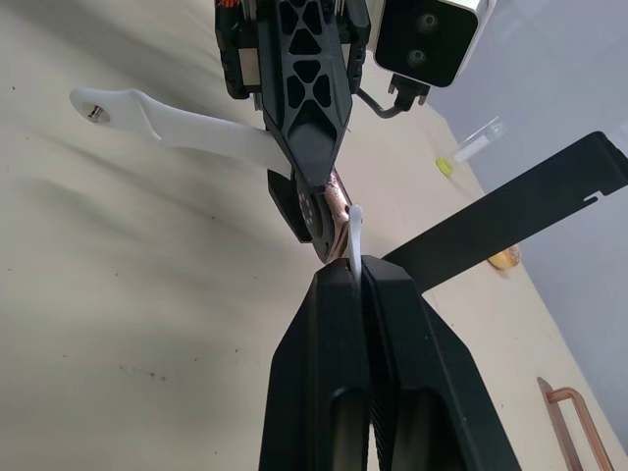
**Question:** Need depth of the surface at (231, 179) from the camera.
**Answer:** 9.6 inches

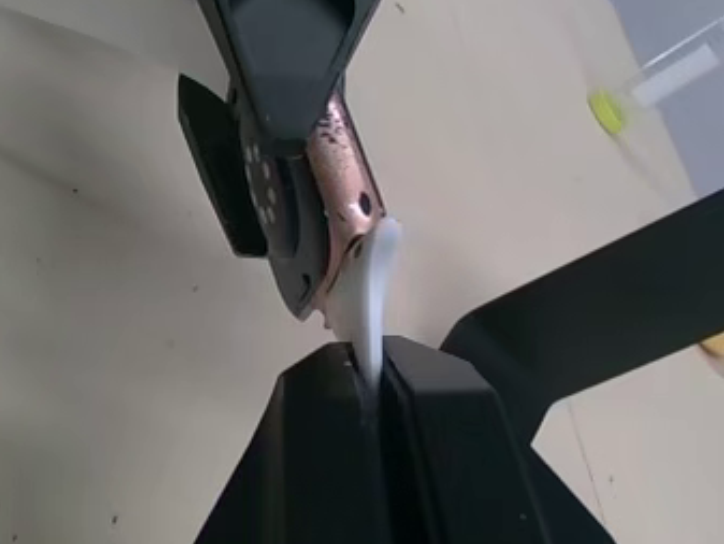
**Question:** Need depth of the surface at (235, 213) from the camera.
**Answer:** 6.4 inches

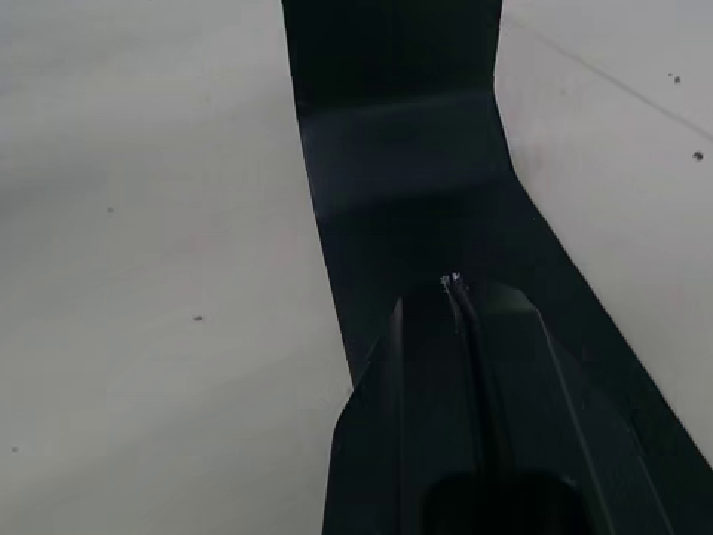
**Question:** Need depth of the surface at (504, 162) from the camera.
**Answer:** 5.8 inches

